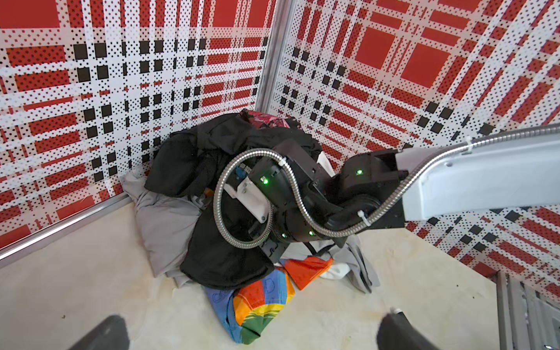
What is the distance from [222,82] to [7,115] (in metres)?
0.441

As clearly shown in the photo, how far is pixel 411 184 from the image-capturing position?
0.265 metres

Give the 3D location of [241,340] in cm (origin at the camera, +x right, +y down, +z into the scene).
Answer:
(-5.7, 22.4, 36.8)

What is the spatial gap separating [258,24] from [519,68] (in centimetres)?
54.4

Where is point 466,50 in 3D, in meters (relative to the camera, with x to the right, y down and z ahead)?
(0.366, -0.231, 0.571)

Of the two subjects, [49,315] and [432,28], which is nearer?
[49,315]

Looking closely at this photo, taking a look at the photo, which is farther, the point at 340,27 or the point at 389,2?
the point at 340,27

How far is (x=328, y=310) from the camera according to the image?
0.468 meters

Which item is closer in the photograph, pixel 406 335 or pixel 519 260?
pixel 406 335

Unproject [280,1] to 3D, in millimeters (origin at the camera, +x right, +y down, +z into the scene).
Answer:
(-3, -420, 692)

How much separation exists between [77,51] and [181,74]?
0.210m

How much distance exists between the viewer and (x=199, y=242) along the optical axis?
413mm

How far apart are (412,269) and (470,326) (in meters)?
0.126

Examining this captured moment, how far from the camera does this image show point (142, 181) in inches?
20.27

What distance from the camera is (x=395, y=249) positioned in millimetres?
638

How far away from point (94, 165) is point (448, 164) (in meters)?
0.572

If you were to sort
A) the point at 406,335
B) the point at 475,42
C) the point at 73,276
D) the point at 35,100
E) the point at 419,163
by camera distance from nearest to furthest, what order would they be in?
the point at 406,335 < the point at 419,163 < the point at 35,100 < the point at 73,276 < the point at 475,42

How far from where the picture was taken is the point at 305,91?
0.772 m

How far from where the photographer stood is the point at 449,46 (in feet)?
1.910

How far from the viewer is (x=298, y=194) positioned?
0.308m

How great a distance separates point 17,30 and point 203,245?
1.196 ft

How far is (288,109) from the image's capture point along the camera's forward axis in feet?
2.696

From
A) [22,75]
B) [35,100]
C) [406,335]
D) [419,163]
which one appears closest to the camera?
[406,335]
